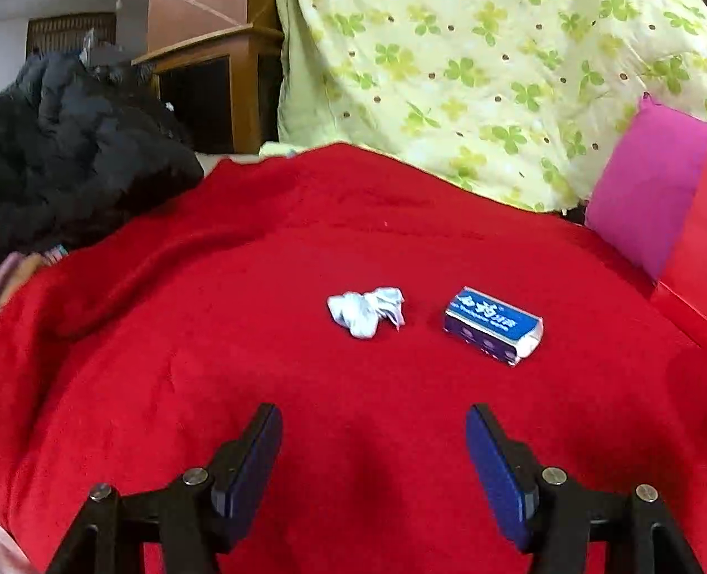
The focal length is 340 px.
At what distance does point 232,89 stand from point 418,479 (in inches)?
39.46

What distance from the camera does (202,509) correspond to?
2.48 inches

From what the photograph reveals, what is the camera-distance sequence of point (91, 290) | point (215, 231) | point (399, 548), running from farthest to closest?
point (215, 231), point (91, 290), point (399, 548)

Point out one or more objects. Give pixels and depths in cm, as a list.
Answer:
- blue packet (493, 324): 29.9 cm
- pink cushion (645, 195): 44.7 cm
- crumpled pale tissue (367, 310): 34.3 cm
- red blanket (317, 251): 49.3 cm
- green clover-print quilt (484, 62): 78.2 cm

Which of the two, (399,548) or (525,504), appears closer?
(525,504)

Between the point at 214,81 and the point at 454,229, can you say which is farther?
the point at 214,81

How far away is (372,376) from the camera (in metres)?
0.299

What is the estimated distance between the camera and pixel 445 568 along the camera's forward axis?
15.4 centimetres

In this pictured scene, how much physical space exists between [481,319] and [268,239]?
1.153 feet

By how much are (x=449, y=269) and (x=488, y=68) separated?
2.450ft

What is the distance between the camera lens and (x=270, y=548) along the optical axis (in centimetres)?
16.8

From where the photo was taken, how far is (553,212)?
0.788 metres

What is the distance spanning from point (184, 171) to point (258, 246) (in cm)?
26.2

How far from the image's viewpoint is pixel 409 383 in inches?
11.46

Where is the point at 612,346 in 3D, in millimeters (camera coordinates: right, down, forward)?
(304, 62, 314)

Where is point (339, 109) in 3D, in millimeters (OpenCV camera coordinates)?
(-49, -538, 934)

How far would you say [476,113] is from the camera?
2.737ft

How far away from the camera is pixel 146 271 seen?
40.8 centimetres
